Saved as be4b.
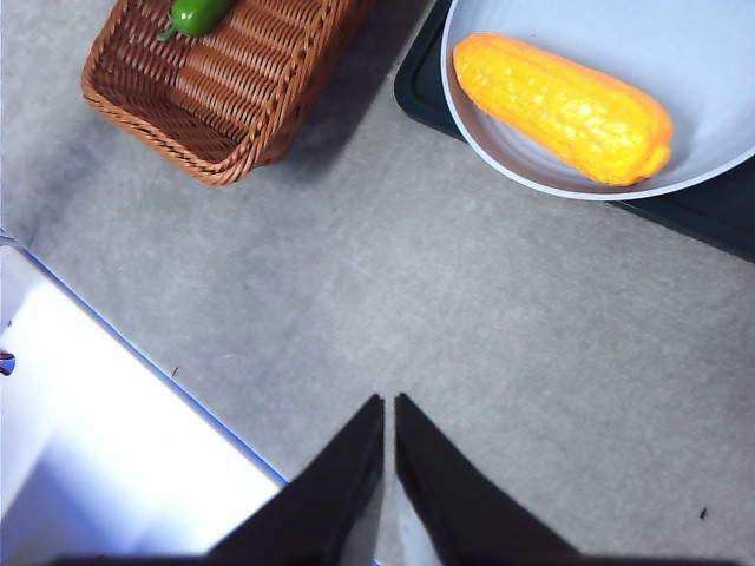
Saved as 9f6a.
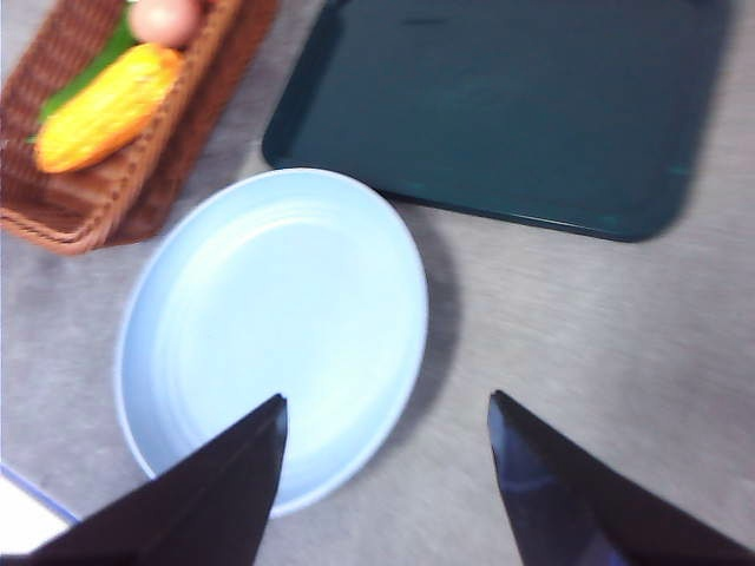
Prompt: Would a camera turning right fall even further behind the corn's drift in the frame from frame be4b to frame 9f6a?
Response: yes

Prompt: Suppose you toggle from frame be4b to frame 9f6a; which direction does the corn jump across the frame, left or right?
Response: left

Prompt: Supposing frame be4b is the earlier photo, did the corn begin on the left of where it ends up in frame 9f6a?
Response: no

